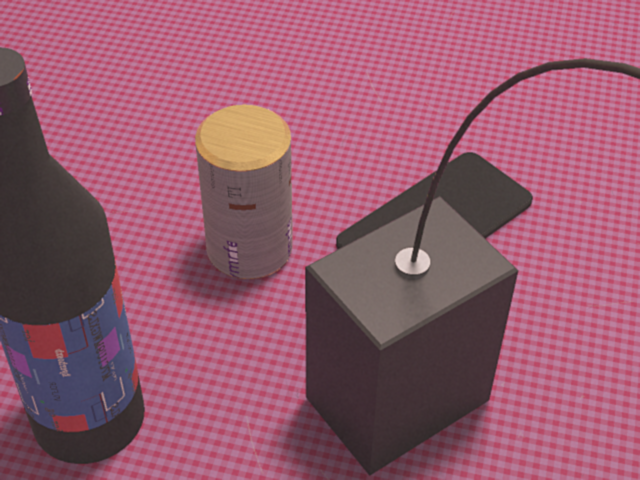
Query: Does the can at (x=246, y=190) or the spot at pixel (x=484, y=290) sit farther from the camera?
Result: can at (x=246, y=190)
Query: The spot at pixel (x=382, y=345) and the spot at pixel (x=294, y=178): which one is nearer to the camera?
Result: spot at pixel (x=382, y=345)
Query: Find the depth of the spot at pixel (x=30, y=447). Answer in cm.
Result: 71.9
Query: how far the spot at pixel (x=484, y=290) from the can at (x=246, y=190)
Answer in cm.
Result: 19.4
